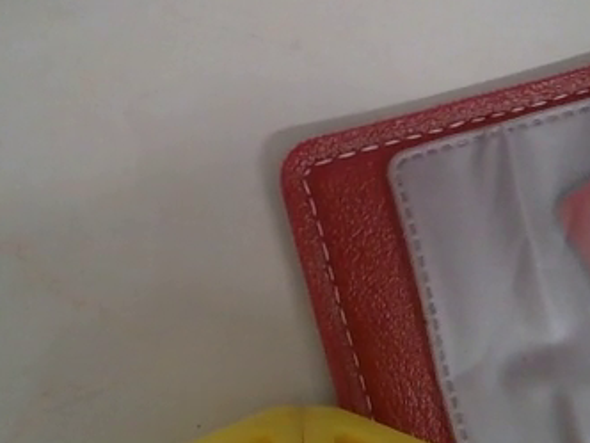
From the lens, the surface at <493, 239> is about 94 mm away.
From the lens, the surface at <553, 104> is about 93 mm away.
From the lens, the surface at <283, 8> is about 90 mm away.
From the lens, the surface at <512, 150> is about 94 mm away.
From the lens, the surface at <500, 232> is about 94 mm away.
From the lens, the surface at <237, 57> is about 90 mm away.
